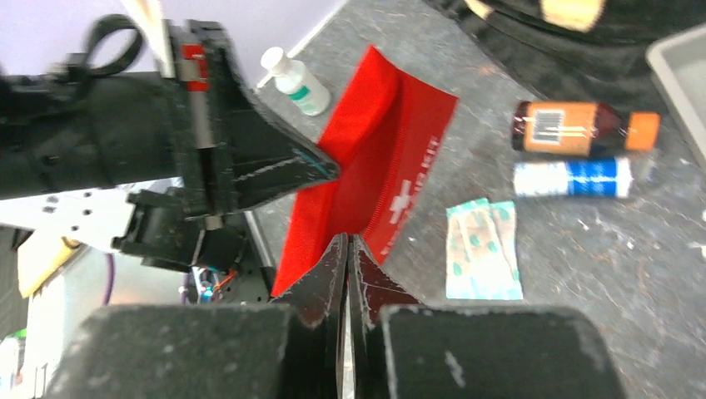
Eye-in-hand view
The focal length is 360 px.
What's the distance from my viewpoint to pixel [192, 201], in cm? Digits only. 18
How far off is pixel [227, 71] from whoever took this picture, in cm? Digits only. 17
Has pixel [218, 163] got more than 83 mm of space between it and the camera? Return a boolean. True
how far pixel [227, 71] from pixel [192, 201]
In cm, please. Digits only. 7
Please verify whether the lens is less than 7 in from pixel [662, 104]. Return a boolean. False
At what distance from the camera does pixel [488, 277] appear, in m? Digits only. 0.32
